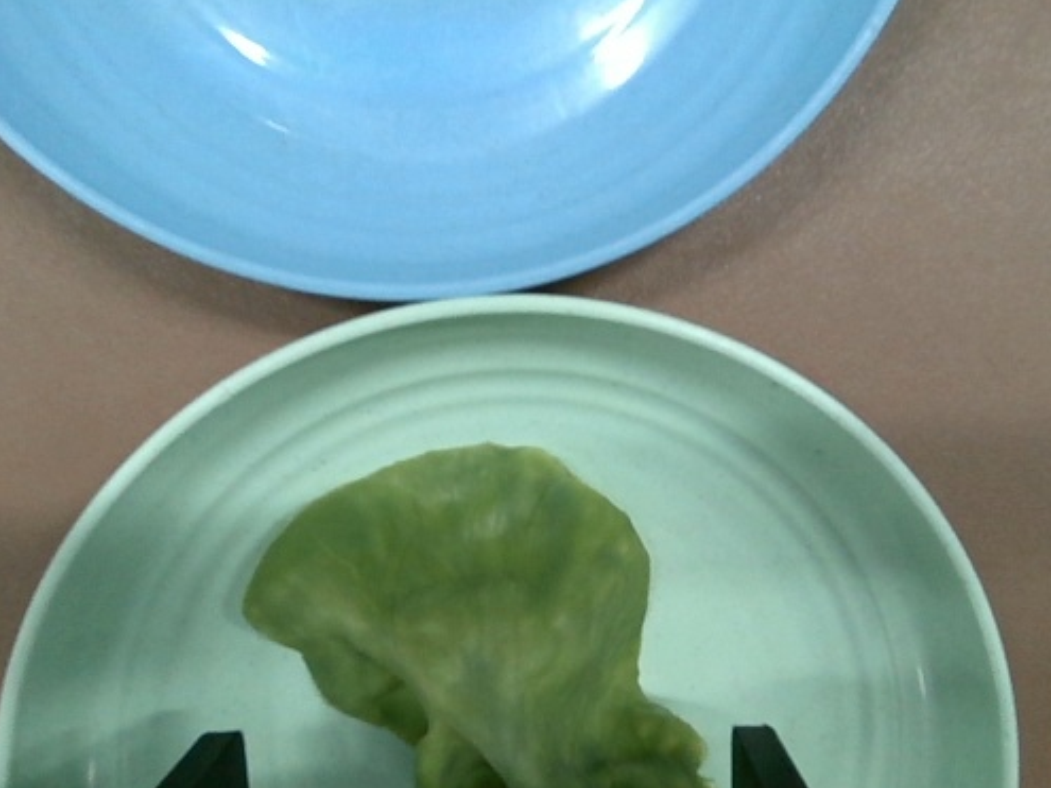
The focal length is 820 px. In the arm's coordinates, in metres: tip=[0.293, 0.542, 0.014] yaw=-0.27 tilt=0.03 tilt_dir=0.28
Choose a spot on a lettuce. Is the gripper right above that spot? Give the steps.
Lettuce: pixel (500, 661)
Spot straight below the gripper: (492, 740)
Error right in the image ≈ 0.002 m
Error up in the image ≈ 0.022 m
Image right, in the arm's axes = (cos(yaw), sin(yaw)) = (cos(-0.27), sin(-0.27)) = (0.964, -0.267)
Image up, in the arm's axes = (-sin(yaw), cos(yaw)) = (0.267, 0.964)
Move = error right · image right + error up · image up = 0.002 · (0.964, -0.267) + 0.022 · (0.267, 0.964) = (0.008, 0.021) m
New position = tip + move = (0.293, 0.542) + (0.008, 0.021) = (0.301, 0.563) m
Length of the move = √(0.008² + 0.021²) = 0.022 m
Lined up (within 0.02 m)? 0.022 ≥ 0.02, so no
